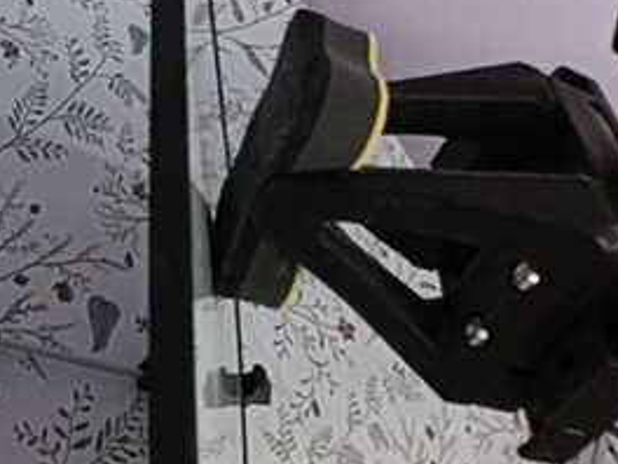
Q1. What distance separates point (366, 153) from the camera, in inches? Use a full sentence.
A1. The range from the camera to point (366, 153) is 6.6in.

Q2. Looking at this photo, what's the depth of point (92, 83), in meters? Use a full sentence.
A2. From the viewpoint of this photo, point (92, 83) is 0.469m away.

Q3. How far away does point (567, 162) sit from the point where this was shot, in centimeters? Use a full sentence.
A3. From the viewpoint of this photo, point (567, 162) is 20.3cm away.

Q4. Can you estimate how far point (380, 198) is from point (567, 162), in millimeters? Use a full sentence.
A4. The actual distance between point (567, 162) and point (380, 198) is close to 62mm.

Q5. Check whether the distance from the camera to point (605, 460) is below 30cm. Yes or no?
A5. No.

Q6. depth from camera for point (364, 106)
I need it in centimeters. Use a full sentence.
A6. The camera sees point (364, 106) at a depth of 16.4cm.

